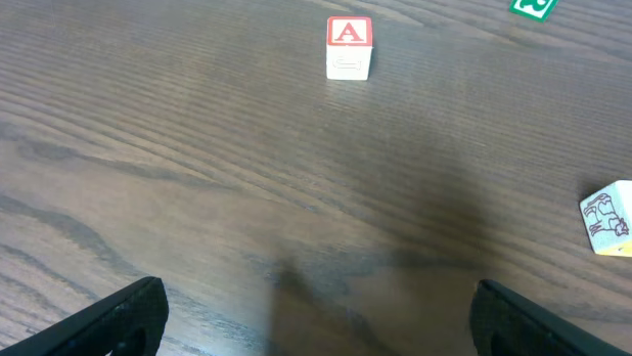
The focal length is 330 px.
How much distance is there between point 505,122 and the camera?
0.726 ft

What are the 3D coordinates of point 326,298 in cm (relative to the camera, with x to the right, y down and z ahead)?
(0.6, 6.3, 17.3)

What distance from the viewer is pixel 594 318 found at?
165mm

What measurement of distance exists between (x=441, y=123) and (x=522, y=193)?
6.5 centimetres

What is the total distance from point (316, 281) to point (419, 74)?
0.542ft

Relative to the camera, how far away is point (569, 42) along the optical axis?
0.255 m

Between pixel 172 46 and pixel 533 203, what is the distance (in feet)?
0.915

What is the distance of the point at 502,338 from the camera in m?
0.080

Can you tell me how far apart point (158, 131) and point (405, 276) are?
0.598 feet

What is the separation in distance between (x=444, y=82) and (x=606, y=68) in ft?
0.399

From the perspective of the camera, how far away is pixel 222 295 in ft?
0.573

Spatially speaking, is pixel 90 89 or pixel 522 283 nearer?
pixel 522 283

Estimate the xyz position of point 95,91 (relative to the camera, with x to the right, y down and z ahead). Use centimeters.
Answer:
(-16.3, -6.4, 24.2)

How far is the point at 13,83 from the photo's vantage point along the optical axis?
0.812 feet

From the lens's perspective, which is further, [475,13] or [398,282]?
[475,13]

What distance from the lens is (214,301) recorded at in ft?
0.569

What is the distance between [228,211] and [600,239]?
8.03 inches

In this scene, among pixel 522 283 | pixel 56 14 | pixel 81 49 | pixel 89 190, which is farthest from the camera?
pixel 56 14

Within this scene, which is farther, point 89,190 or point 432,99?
point 432,99

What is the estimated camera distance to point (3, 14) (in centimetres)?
28.5

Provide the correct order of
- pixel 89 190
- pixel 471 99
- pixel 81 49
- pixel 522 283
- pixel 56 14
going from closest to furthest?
pixel 522 283
pixel 89 190
pixel 471 99
pixel 81 49
pixel 56 14

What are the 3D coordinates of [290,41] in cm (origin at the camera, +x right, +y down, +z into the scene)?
(-2.0, -10.8, 26.2)

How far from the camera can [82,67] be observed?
0.834 feet
